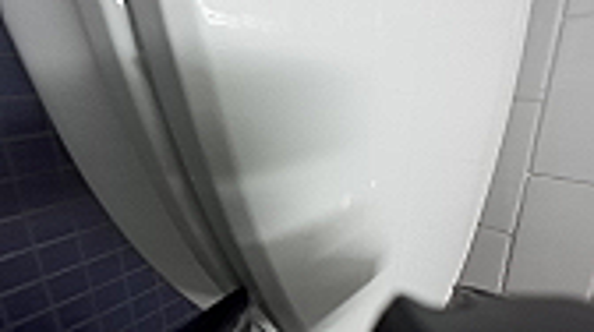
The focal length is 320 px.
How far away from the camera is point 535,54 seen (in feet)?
1.10

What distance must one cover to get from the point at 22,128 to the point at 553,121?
61.9 centimetres

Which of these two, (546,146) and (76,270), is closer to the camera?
(546,146)

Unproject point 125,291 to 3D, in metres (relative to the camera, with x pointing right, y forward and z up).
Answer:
(-0.282, 0.536, -0.198)

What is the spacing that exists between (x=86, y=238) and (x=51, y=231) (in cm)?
4.7

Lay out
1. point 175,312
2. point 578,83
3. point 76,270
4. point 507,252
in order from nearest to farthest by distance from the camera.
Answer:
point 578,83 → point 507,252 → point 76,270 → point 175,312

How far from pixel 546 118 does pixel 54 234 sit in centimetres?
63.1

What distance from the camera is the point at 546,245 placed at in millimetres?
350

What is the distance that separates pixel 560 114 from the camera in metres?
0.32

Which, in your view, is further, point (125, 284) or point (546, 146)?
point (125, 284)

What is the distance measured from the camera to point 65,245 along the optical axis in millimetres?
459

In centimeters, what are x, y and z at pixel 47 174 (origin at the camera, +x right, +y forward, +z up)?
(-33.2, 43.0, -0.1)

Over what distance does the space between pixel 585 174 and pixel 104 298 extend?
2.169ft

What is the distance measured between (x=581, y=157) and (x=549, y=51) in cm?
11.2

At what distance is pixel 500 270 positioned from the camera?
0.39m

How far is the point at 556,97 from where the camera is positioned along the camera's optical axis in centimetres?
32.4

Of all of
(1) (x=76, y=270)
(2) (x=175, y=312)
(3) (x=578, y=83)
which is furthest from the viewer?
(2) (x=175, y=312)

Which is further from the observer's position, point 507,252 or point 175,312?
point 175,312

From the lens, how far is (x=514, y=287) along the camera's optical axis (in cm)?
38.0

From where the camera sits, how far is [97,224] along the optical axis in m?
0.48

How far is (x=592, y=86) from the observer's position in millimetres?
304

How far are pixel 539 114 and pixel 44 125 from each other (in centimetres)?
59.7

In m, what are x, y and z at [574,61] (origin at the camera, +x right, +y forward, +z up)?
(0.278, 0.310, 0.111)
